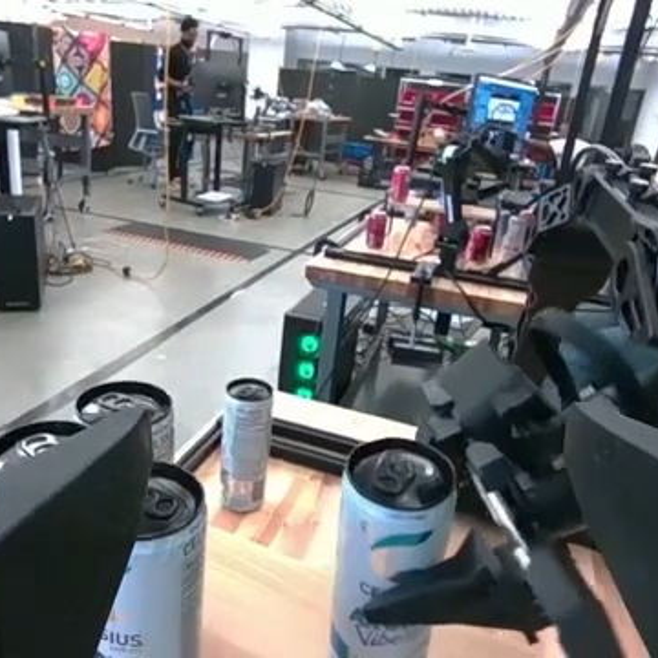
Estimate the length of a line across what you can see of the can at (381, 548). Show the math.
True size ≈ 5.6 cm
Opposite edges: (337, 545), (445, 554)
Size in the image = sqrt((445 - 337)^2 + (554 - 545)^2) = 108 px
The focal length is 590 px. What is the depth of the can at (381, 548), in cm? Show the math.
Distance = focal length * true size / size in the image = 590 * 5.6 / 108 = 30.6 cm
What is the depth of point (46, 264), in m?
4.003
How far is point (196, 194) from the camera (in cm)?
614.5
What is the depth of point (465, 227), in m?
1.890
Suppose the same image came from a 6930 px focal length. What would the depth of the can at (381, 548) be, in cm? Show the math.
Distance = focal length * true size / size in the image = 6930 * 5.6 / 108 = 359.3 cm
